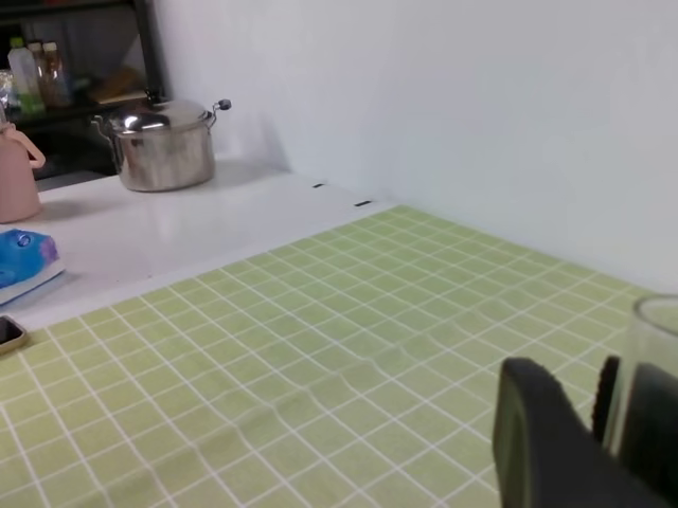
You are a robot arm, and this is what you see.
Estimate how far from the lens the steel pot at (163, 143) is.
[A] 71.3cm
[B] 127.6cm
[B]
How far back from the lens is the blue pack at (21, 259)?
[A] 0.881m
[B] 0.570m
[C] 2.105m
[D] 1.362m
[A]
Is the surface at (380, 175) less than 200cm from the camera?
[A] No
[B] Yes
[B]
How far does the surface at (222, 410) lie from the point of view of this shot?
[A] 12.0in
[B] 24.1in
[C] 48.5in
[B]
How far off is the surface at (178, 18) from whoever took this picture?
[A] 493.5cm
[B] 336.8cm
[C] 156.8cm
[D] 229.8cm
[C]
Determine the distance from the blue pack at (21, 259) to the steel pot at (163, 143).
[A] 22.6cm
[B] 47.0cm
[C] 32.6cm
[B]
